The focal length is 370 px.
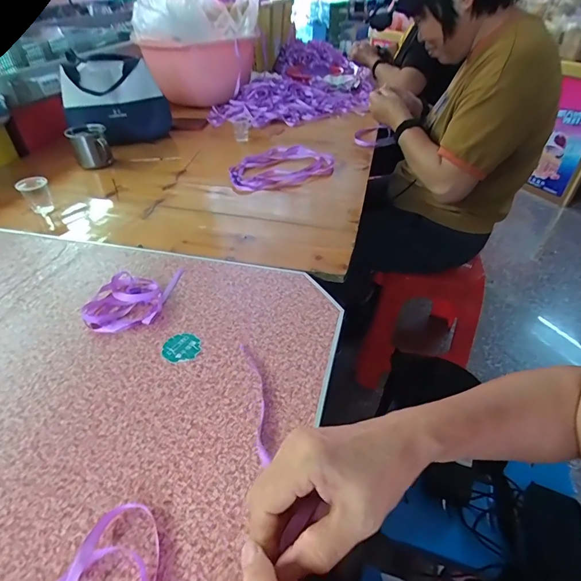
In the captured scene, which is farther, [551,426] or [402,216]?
[402,216]

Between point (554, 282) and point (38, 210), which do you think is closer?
point (38, 210)

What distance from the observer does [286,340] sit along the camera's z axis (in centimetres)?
46.0

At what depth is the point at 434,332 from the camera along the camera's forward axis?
1470 mm

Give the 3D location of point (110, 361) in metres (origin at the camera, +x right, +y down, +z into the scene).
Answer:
(-0.211, 0.084, 0.438)

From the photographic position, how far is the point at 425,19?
2.839 feet

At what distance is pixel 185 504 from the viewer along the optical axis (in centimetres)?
32.1

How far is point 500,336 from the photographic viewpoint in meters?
1.370

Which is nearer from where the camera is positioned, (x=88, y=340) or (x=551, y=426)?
(x=551, y=426)

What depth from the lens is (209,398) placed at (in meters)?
0.400

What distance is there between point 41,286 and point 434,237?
81.1cm

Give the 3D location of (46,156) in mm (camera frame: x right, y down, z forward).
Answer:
(-604, -332, 926)

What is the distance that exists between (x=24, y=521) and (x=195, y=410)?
16.0 centimetres

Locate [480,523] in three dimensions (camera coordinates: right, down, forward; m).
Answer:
(0.304, 0.372, 0.599)

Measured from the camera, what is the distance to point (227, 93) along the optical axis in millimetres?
1181

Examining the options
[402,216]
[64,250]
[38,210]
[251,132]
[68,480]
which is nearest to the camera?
[68,480]

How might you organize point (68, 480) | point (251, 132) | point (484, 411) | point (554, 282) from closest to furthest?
point (484, 411) → point (68, 480) → point (251, 132) → point (554, 282)

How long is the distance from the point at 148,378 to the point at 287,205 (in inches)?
16.15

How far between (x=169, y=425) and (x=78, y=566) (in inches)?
4.91

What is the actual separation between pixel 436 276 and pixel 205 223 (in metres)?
0.661

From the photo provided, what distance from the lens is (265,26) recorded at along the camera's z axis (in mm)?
1642

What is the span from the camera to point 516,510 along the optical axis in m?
0.593

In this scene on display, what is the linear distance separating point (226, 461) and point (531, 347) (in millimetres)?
1356
